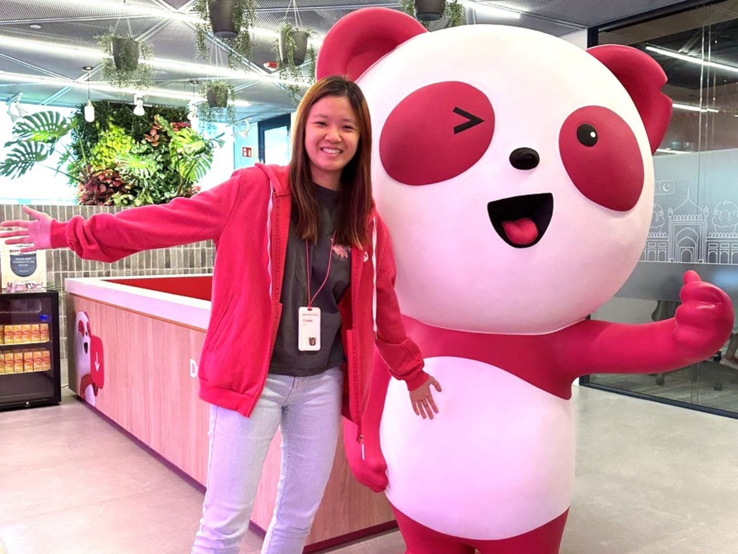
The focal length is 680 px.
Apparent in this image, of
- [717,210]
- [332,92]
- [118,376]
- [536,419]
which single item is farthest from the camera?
[717,210]

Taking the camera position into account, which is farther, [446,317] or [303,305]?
[446,317]

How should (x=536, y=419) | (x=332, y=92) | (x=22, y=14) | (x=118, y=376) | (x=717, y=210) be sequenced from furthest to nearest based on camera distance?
(x=22, y=14)
(x=717, y=210)
(x=118, y=376)
(x=536, y=419)
(x=332, y=92)

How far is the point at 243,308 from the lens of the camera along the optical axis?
165 centimetres

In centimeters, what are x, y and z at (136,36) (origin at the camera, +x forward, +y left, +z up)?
(727, 249, 258)

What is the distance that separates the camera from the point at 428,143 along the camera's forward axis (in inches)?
77.2

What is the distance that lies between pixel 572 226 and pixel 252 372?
3.21ft

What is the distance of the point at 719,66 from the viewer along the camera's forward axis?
529 centimetres

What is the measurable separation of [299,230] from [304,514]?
0.80 m

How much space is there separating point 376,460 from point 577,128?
47.3 inches

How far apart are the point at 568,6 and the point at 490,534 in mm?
4719

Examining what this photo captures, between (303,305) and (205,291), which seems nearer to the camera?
(303,305)

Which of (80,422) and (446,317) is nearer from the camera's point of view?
(446,317)

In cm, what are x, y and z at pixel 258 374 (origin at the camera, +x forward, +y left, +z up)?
(165, 27, -24)

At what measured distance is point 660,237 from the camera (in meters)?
5.61

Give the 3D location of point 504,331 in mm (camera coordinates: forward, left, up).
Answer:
(2100, -420, -168)

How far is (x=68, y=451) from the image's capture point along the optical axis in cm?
408

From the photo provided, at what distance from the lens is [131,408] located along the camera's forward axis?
4215 mm

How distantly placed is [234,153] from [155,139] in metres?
5.51

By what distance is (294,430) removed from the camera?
1.82 metres

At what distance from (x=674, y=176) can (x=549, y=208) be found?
13.7 ft

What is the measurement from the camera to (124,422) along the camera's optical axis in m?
4.34

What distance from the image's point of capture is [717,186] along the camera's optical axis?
525cm
